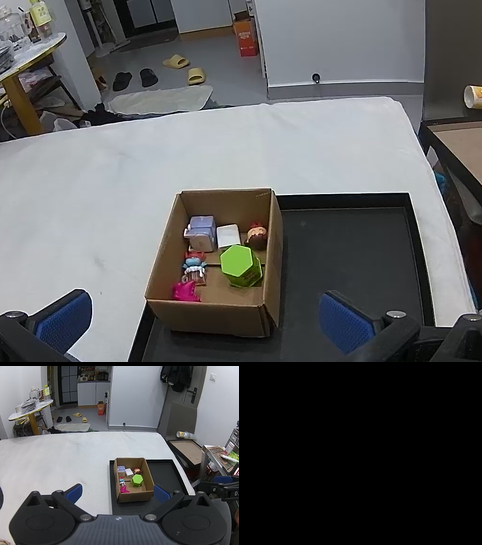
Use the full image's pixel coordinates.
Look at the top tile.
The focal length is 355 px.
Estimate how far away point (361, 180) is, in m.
0.579
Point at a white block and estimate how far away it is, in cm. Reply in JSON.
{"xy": [228, 235], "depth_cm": 52.2}
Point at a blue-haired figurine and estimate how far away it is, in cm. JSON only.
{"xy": [194, 264], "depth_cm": 50.1}
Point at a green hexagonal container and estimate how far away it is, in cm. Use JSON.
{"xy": [241, 266], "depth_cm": 45.0}
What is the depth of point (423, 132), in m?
0.646
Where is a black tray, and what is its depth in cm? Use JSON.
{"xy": [346, 255], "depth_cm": 47.9}
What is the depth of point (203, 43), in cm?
244.2
